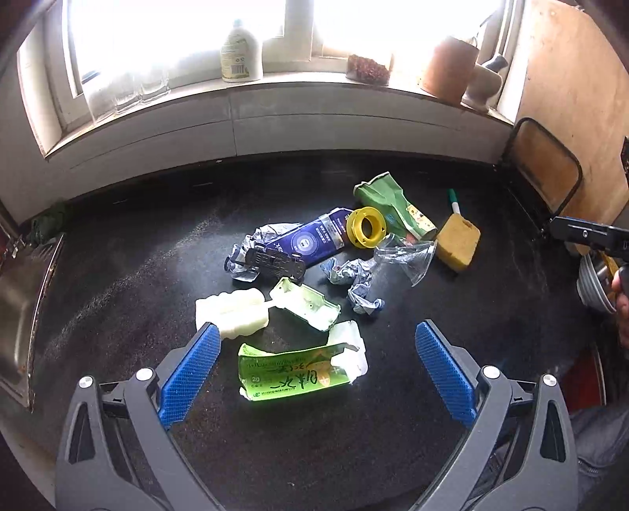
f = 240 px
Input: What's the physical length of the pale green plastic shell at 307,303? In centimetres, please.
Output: 7.8 centimetres
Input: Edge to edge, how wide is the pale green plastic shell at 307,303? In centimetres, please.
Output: 3.6 centimetres
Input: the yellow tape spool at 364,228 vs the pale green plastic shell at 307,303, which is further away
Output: The yellow tape spool
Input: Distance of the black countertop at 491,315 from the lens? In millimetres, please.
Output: 287 millimetres
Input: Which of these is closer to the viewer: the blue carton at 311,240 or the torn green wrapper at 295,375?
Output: The torn green wrapper
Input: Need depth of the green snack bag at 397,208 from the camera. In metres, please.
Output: 0.340 metres
